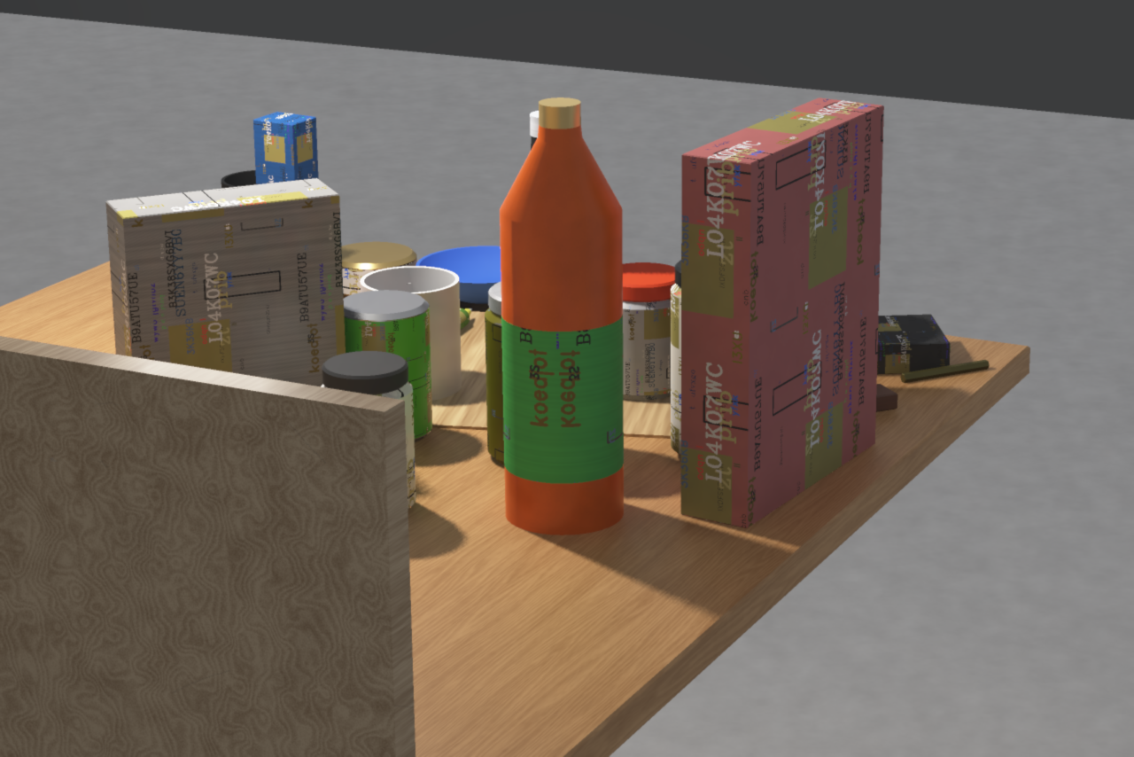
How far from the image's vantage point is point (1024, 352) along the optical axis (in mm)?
2384

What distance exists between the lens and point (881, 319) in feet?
7.82

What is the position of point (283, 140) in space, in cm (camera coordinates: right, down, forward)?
(-25.5, -21.4, 245.0)

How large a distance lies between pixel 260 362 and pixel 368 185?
13.599 feet

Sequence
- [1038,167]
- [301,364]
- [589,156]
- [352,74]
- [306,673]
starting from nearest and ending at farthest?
[306,673] < [589,156] < [301,364] < [1038,167] < [352,74]

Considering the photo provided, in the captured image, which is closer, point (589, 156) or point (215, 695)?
point (215, 695)

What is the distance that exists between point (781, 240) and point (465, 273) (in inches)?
26.64

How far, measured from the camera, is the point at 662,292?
223.0 cm

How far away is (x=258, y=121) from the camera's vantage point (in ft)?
8.07

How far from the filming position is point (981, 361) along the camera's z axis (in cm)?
233.1

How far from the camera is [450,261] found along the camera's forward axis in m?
2.59

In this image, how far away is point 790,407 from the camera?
6.616 ft

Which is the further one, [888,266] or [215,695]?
[888,266]

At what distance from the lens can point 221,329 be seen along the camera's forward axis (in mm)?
2077

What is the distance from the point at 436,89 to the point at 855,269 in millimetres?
5178

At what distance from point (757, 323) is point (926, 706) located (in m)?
1.71

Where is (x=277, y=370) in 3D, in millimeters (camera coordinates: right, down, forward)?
(-224, -6, 2105)

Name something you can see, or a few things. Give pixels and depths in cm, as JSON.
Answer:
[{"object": "box", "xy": [779, 307], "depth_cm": 197.4}]
